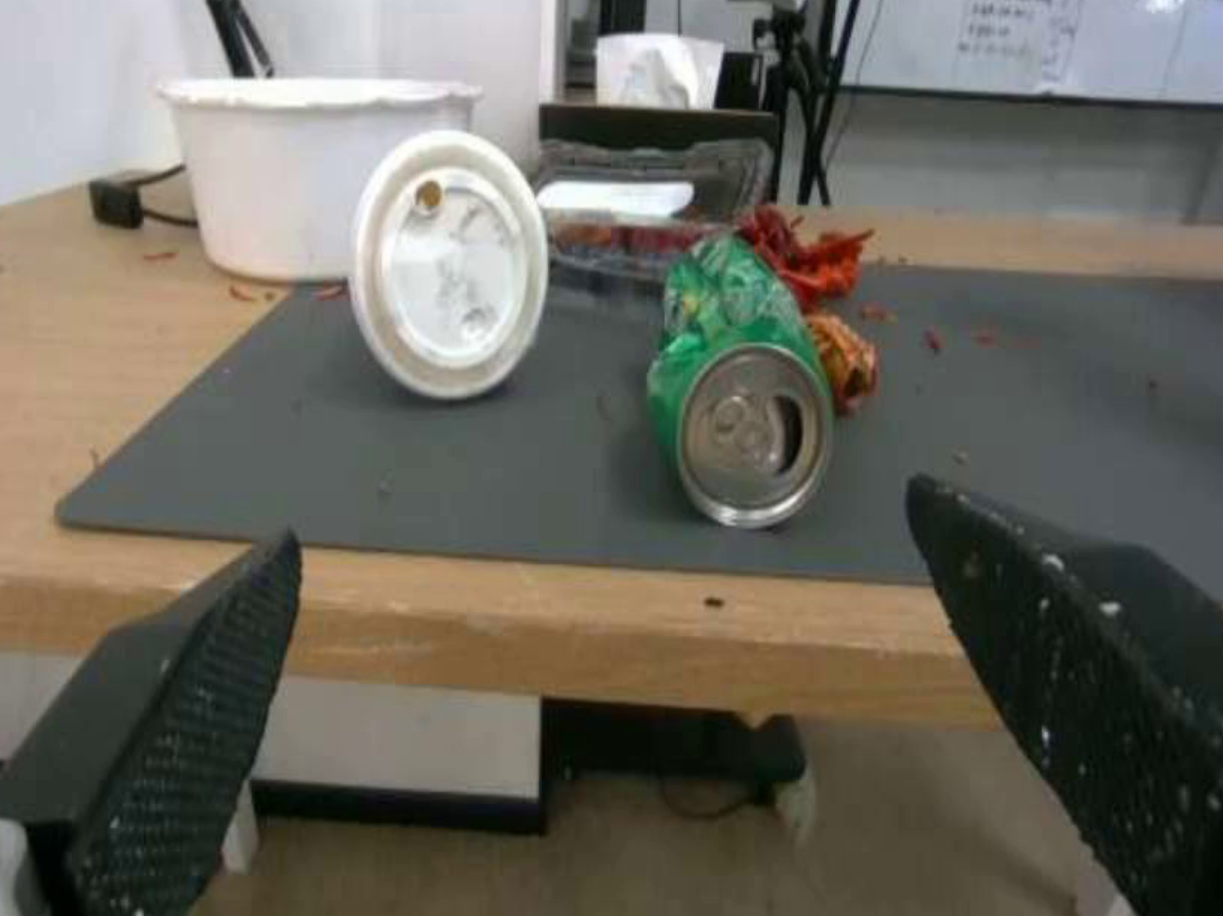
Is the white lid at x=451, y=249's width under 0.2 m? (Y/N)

Y

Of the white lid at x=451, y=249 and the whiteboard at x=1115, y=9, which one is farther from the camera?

Ranking the whiteboard at x=1115, y=9 and the white lid at x=451, y=249 by depth, the farther comes out as the whiteboard.

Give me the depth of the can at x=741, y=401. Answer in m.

The can at x=741, y=401 lies at roughly 0.250 m from the camera.

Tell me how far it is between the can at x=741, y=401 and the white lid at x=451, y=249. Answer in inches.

Measured in 3D, the distance from the can at x=741, y=401 to the white lid at x=451, y=249 is 5.6 in.

